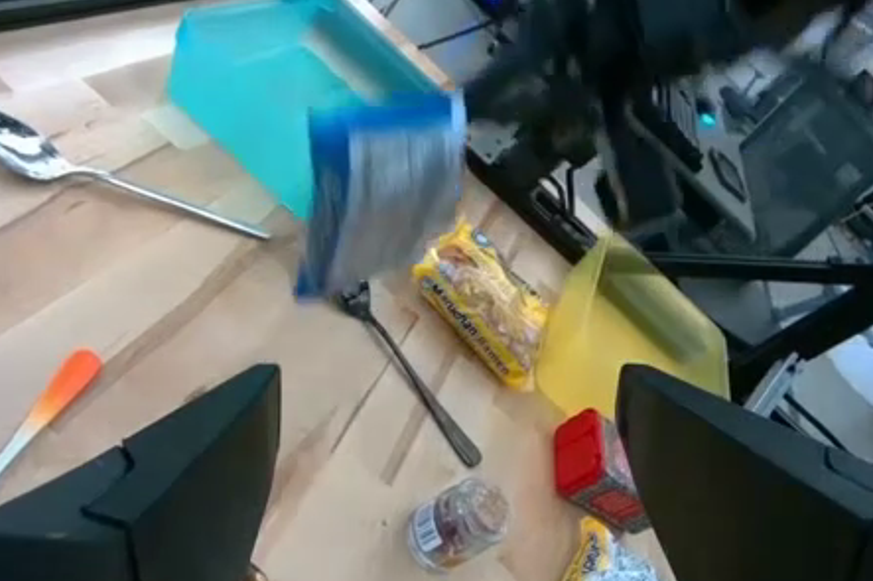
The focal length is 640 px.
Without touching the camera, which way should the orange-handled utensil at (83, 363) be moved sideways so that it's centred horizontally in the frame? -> right
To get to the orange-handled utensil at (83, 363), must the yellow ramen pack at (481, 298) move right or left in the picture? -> left
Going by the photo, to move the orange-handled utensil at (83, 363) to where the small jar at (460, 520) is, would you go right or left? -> right
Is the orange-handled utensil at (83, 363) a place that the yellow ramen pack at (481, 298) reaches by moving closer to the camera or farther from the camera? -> closer
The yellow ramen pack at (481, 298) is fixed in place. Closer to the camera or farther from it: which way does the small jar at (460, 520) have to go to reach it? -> farther
